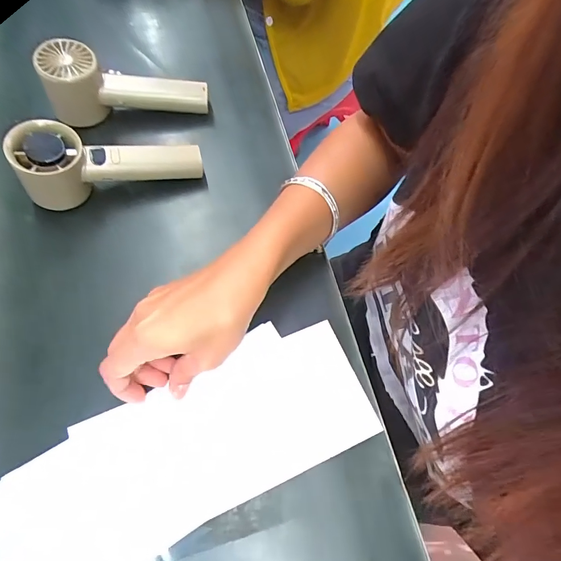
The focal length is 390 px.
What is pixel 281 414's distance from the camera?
315 mm

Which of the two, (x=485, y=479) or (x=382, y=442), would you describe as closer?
(x=485, y=479)

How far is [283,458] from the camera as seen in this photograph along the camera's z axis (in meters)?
0.301

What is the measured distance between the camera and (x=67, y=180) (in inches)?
13.72

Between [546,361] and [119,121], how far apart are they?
42.5 cm

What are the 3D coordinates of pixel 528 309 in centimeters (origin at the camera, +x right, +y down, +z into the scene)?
(11.8, 1.4, 18.6)

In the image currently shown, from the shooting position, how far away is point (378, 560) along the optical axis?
0.280 m

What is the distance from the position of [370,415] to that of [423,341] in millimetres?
97

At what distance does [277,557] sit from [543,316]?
0.241 meters

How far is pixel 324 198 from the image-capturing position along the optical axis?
31.6 centimetres

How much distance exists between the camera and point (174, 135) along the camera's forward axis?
42.7cm

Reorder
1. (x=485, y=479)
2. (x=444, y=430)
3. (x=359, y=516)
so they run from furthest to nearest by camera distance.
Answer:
(x=359, y=516) > (x=444, y=430) > (x=485, y=479)

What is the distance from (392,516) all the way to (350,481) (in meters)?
0.039

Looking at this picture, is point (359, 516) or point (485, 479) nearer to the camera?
point (485, 479)

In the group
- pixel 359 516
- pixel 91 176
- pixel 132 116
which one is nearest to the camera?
pixel 359 516

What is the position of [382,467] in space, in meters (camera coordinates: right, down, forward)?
(0.079, 0.145, 0.304)

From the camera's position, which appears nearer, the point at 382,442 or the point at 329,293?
the point at 382,442

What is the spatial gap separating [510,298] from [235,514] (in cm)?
23.8

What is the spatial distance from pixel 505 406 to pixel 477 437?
2.4 cm

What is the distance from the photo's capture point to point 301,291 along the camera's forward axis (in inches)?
14.13

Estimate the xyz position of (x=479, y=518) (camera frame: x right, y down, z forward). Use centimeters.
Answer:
(10.1, 12.1, 19.9)

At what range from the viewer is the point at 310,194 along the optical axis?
12.46 inches

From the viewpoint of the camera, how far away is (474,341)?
22.2 centimetres
